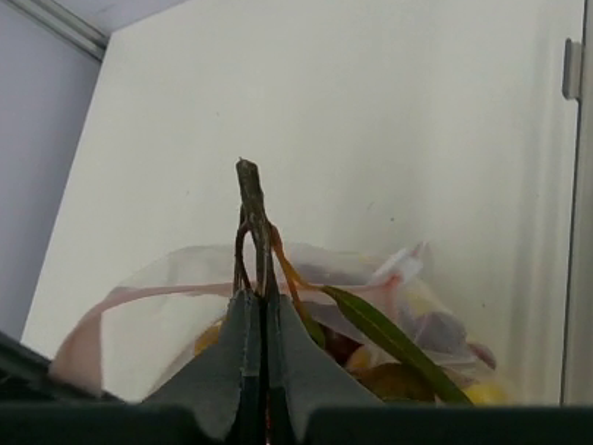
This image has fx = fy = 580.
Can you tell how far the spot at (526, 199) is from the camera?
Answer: That's 0.391 metres.
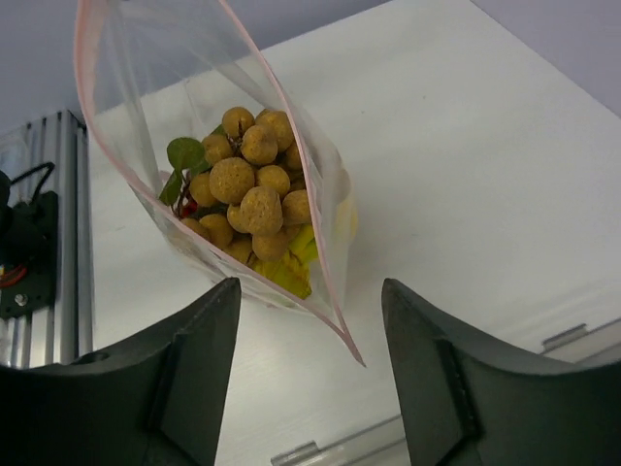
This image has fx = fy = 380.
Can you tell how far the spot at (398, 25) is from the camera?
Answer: That's 0.656 metres.
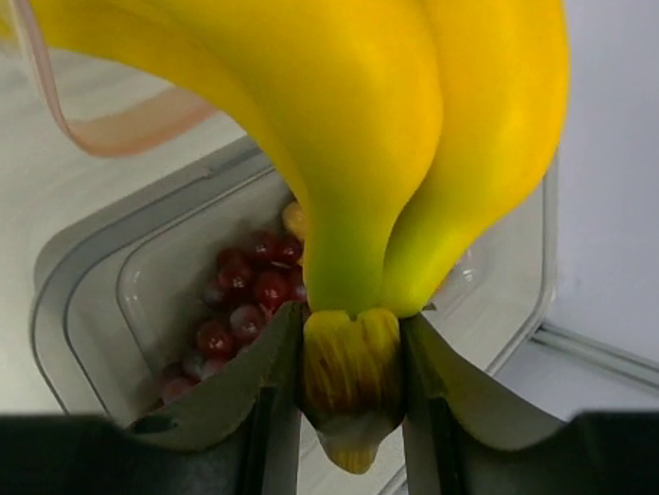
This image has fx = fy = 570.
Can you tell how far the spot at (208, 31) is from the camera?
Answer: That's 0.092 metres.
